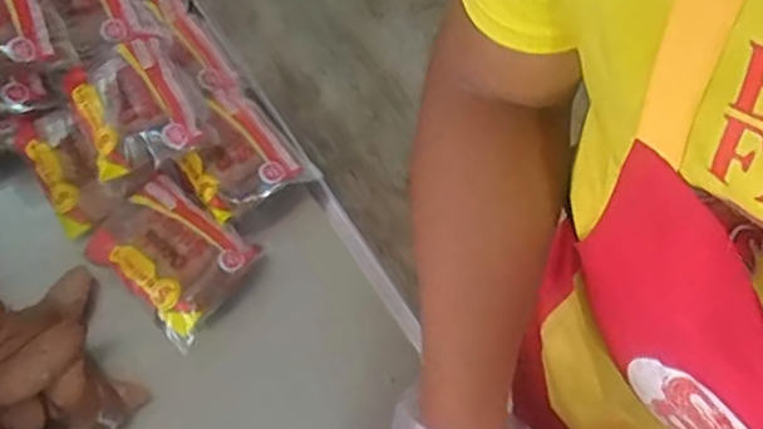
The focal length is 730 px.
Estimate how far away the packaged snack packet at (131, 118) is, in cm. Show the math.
Endpoints: (108, 46), (156, 168)
Physical span ~ 12.3 cm
Span in pixels = sqrt((156 - 108)**2 + (168 - 46)**2) = 131 px
Depth = focal length * physical span / span in pixels = 730 * 12.3 / 131 = 68.5 cm
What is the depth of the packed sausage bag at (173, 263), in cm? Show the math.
Endpoints: (99, 202), (225, 299)
Physical span ~ 14.7 cm
Span in pixels = sqrt((225 - 99)**2 + (299 - 202)**2) = 159 px
Depth = focal length * physical span / span in pixels = 730 * 14.7 / 159 = 67.5 cm
